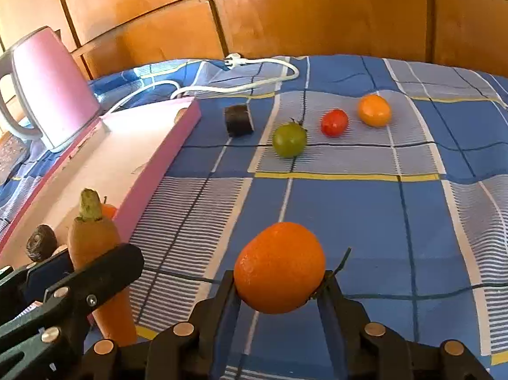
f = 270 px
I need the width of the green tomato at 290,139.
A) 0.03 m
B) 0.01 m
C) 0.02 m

A

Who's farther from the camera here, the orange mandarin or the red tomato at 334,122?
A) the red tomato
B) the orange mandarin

A

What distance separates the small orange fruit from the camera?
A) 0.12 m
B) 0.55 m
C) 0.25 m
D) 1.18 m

C

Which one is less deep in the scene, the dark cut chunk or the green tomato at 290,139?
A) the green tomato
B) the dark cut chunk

A

